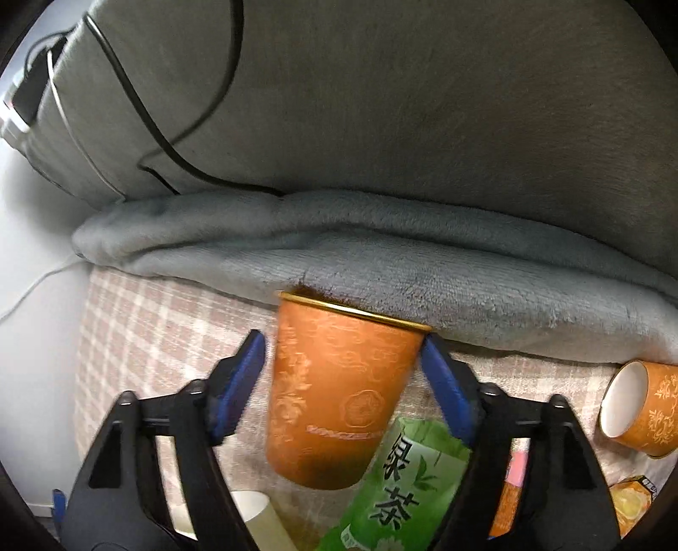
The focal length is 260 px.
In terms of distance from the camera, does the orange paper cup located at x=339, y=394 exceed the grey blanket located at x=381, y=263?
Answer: No.
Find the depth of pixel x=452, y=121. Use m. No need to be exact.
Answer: 0.06
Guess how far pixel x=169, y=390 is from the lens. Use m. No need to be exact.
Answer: 0.16
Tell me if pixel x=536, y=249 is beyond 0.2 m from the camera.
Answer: No.
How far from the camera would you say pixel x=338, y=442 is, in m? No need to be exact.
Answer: 0.08
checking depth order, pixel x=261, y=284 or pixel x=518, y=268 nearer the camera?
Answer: pixel x=518, y=268
